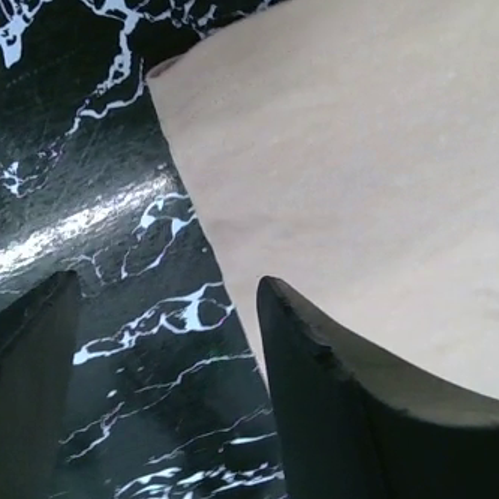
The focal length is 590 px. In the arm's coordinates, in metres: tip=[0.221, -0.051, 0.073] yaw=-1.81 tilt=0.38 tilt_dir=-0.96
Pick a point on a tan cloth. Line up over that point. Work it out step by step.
Tan cloth: at (406, 143)
Spot straight below the gripper: (121, 170)
Offset right in the image ≈ 0.110 m
Offset up in the image ≈ 0.000 m
Image right, in the arm's axes = (cos(yaw), sin(yaw)) = (cos(-1.81), sin(-1.81)) = (-0.237, -0.972)
Image up, in the arm's axes = (-sin(yaw), cos(yaw)) = (0.972, -0.237)
Move = offset right × image right + offset up × image up = 0.110 × (-0.237, -0.972) + 0.000 × (0.972, -0.237) = (-0.026, -0.107) m
New position = tip + move = (0.221, -0.051) + (-0.026, -0.107) = (0.195, -0.158) m
Length of the move = √((-0.026)² + (-0.107)²) = 0.110 m
Lined up before moving (within 0.02 m)? 0.110 ≥ 0.02, so no
